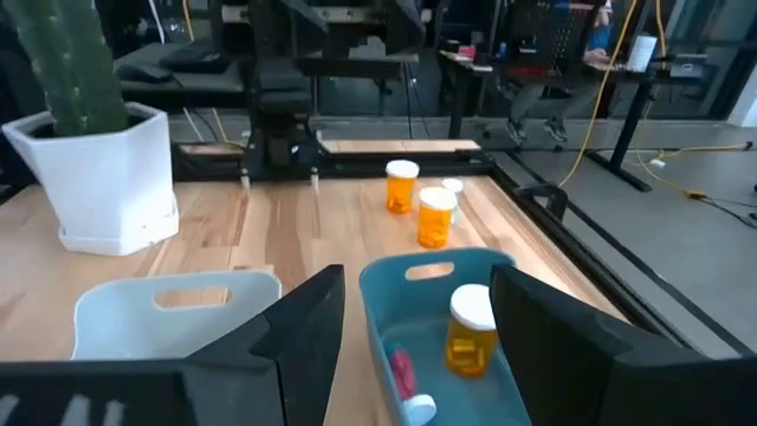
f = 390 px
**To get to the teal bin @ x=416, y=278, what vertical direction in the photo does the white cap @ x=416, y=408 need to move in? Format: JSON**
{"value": "up"}

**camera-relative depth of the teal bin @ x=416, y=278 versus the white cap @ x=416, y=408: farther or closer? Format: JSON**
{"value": "farther"}

